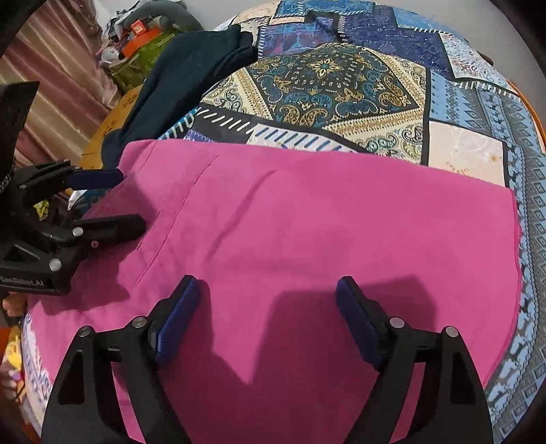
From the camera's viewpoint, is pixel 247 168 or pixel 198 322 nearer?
pixel 198 322

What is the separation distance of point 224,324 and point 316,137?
0.502 ft

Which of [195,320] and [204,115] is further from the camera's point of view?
[204,115]

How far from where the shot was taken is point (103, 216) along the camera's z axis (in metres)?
0.13

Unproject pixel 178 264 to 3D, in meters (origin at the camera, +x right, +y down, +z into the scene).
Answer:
(-0.053, 0.022, 0.117)

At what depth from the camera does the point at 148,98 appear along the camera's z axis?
291mm

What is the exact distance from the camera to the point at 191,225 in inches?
5.00

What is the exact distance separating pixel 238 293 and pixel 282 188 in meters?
0.07

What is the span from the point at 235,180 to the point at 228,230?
3.7 centimetres

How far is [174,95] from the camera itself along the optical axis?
8.64 inches

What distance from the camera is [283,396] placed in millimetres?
78

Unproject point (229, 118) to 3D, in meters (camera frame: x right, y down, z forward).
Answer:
(-0.038, -0.110, 0.192)

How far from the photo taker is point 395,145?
15.1 centimetres

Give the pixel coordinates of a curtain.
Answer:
(51,79)

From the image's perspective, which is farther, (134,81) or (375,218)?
(134,81)

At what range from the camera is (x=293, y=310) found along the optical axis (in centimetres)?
10.1

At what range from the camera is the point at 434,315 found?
80mm

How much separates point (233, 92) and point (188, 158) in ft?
0.34
